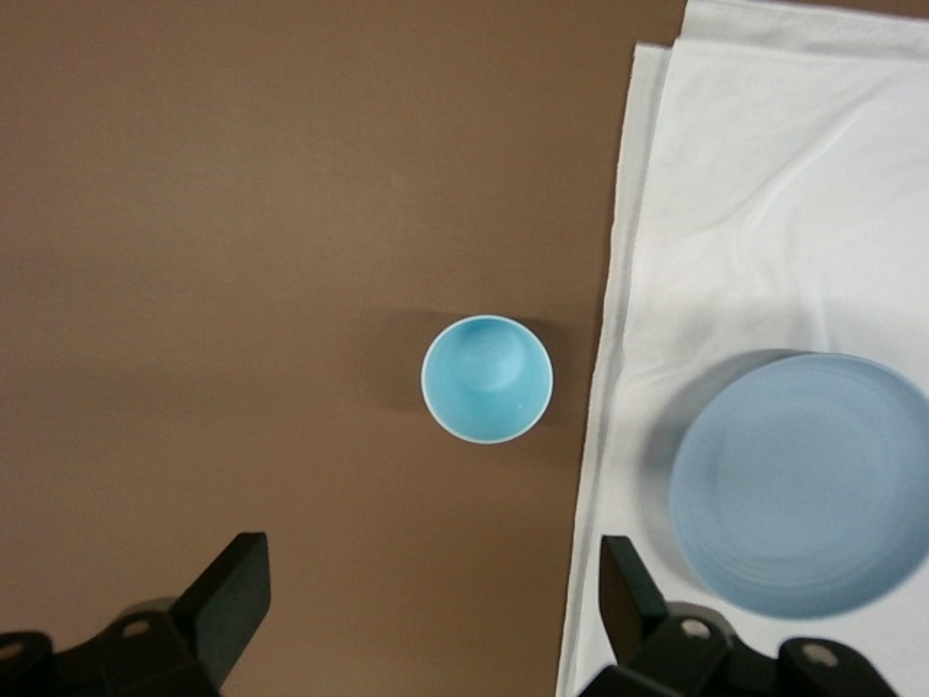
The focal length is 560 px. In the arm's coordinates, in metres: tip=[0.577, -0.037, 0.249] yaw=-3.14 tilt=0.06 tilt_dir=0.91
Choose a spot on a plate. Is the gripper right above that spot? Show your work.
Plate: pixel (801, 471)
Where the gripper would land: (466, 399)
Offset right in the image ≈ 0.245 m
Offset up in the image ≈ -0.060 m
Image right, in the arm's axes = (cos(yaw), sin(yaw)) = (cos(-3.14), sin(-3.14)) = (-1.000, -0.002)
Image up, in the arm's axes = (-sin(yaw), cos(yaw)) = (0.002, -1.000)
Move = offset right × image right + offset up × image up = 0.245 × (-1.000, -0.002) + (-0.060) × (0.002, -1.000) = (-0.245, 0.060) m
Goal = tip + move = (0.577, -0.037) + (-0.245, 0.060) = (0.332, 0.023) m
Distance to move = √((-0.245)² + 0.060²) = 0.252 m
Lined up (within 0.02 m)? 0.252 ≥ 0.02, so no
